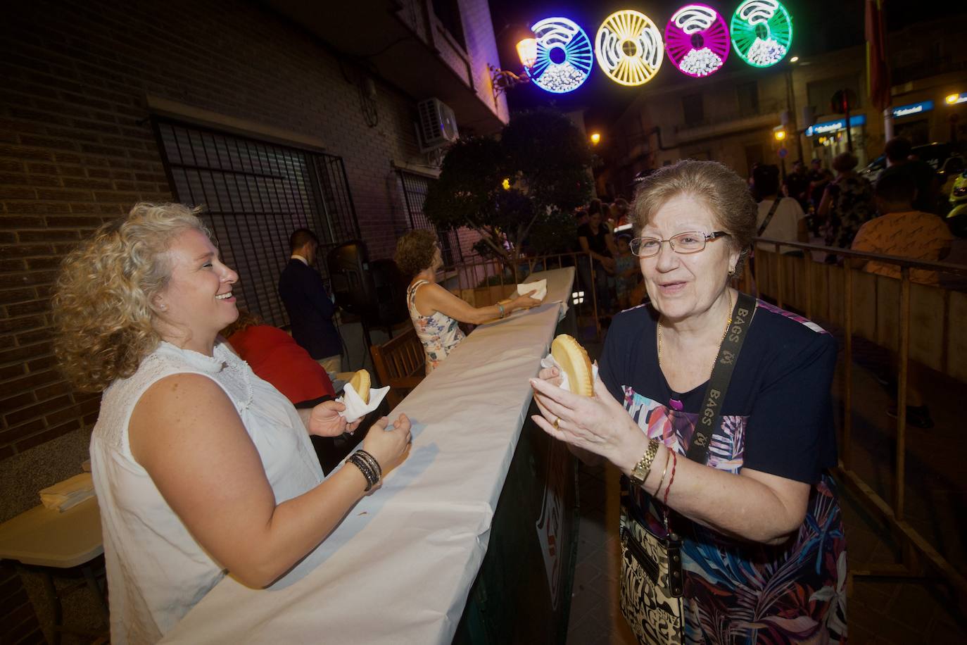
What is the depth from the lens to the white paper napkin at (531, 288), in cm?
398.4
